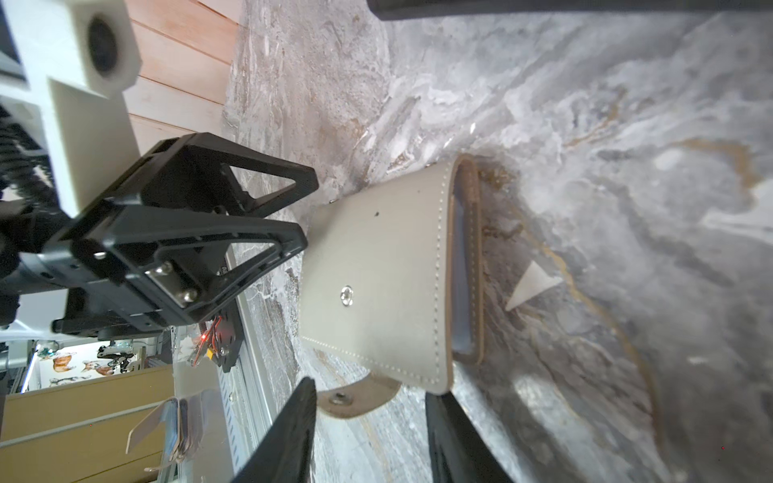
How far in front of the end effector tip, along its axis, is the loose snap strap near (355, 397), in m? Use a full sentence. Depth-wise, along the approach, the loose snap strap near (355, 397) lies in front of the fingers by 0.012 metres.
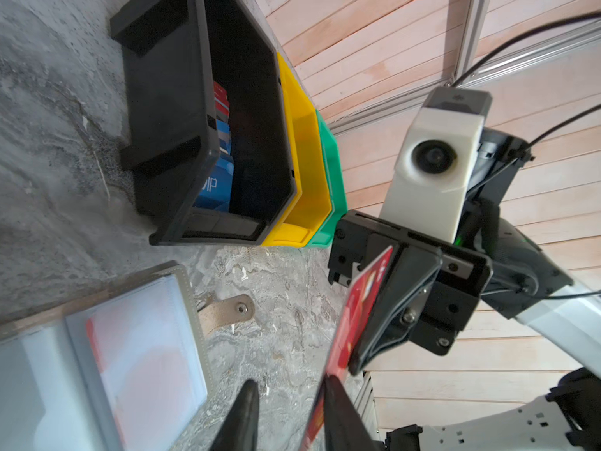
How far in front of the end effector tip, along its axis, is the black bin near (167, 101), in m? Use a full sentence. Depth-wise, along the approach, the black bin near (167, 101) lies in front of the fingers by 0.128 metres.
